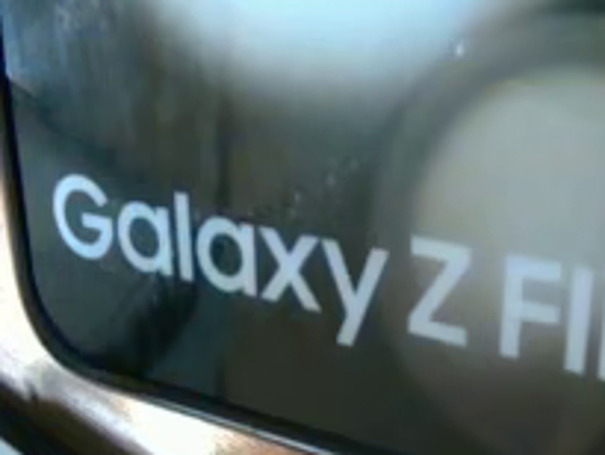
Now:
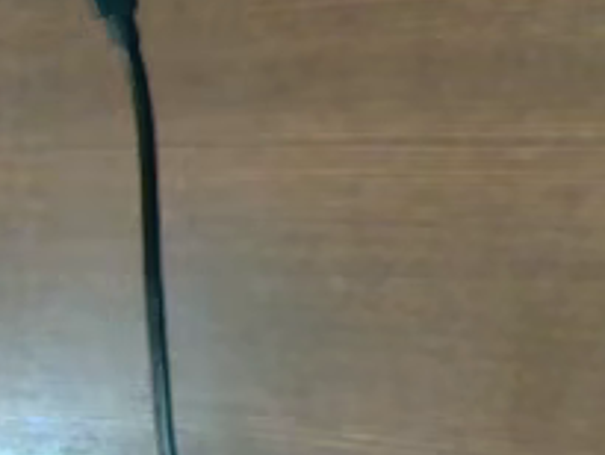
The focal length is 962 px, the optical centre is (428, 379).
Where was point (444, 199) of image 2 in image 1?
out of view
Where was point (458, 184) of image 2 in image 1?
out of view
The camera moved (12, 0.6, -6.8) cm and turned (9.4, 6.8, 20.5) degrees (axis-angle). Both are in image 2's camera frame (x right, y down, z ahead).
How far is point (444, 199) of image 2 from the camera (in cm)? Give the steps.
In image 1: out of view, so can't triangulate
Estimated depth: about 30.8 cm
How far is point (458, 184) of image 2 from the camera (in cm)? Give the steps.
In image 1: out of view, so can't triangulate
Estimated depth: about 30.5 cm
